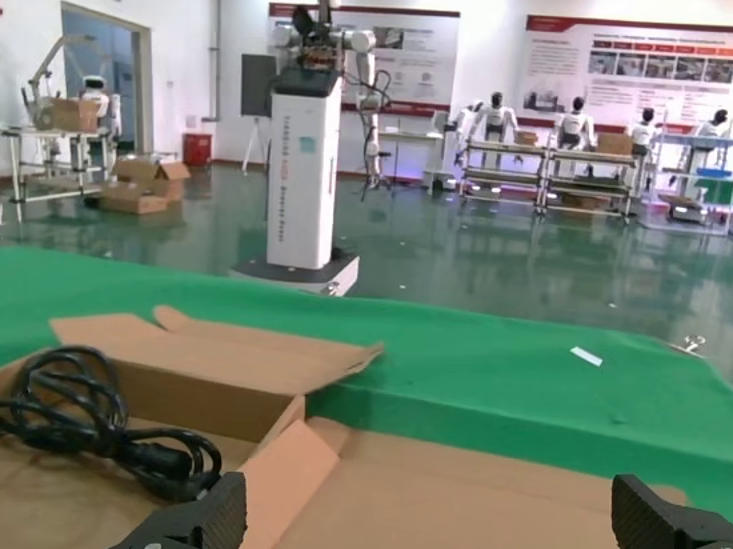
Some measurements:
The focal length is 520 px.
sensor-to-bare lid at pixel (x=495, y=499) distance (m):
0.4
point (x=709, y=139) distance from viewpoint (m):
5.4
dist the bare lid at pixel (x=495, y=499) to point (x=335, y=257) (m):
2.6
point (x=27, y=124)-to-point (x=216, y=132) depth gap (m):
2.2
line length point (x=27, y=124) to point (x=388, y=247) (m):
3.7
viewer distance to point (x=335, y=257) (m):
3.0
